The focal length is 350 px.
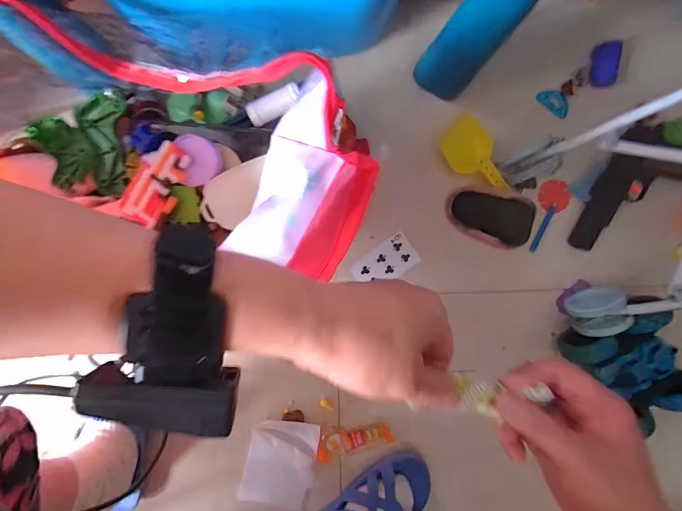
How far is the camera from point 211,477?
52.0 cm

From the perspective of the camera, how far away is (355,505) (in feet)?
1.64

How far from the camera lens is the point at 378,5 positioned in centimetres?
44.3

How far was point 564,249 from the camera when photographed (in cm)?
53.8

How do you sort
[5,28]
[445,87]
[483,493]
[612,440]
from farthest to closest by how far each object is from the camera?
[483,493], [445,87], [5,28], [612,440]

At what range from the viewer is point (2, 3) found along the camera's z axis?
26.9cm

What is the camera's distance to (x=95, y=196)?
421mm

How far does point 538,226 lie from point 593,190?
9.5 centimetres

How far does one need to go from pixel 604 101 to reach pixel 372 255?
426 mm

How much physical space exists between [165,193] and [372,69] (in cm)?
32.4

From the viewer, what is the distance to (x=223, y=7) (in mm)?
368

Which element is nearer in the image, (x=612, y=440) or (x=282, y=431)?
(x=612, y=440)

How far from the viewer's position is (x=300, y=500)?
1.714ft

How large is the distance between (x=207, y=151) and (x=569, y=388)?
0.39 meters

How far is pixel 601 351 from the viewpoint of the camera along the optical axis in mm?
487

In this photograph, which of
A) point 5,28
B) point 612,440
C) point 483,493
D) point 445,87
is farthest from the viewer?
point 483,493

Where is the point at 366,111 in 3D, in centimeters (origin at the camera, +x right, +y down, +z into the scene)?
(3.7, -21.1, 51.3)

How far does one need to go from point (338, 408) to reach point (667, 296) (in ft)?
1.50

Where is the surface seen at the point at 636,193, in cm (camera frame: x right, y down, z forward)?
(43.4, -9.2, 51.6)

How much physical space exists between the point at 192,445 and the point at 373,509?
27.3 cm

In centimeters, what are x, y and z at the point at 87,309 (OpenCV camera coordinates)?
(-8.9, 1.9, 12.4)

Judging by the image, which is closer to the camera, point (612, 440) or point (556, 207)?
point (612, 440)

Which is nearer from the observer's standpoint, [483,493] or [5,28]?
[5,28]
